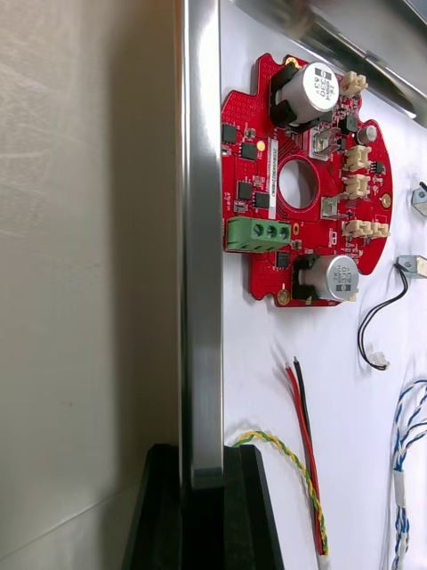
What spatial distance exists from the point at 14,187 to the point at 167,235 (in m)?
0.042

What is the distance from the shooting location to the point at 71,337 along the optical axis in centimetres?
8.9

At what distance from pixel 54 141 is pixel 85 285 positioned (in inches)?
1.41

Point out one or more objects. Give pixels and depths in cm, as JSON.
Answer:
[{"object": "circuit board", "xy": [302, 179], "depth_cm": 14.8}]

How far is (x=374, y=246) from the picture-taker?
172mm

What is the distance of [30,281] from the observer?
8.2 centimetres

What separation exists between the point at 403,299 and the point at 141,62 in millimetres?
189

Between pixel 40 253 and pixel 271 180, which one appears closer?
pixel 40 253

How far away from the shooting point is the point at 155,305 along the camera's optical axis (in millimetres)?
103

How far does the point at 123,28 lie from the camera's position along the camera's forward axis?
0.094 metres

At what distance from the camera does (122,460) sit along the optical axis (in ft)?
0.324

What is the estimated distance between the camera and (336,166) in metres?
0.155

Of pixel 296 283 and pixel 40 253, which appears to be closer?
pixel 40 253

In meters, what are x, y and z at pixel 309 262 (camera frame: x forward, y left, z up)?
(0.142, -0.042, 0.009)

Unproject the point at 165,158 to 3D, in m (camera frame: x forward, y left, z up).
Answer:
(0.104, 0.012, 0.037)

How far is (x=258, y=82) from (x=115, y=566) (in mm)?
168

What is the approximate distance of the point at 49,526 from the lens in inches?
3.42

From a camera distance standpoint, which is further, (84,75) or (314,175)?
(314,175)
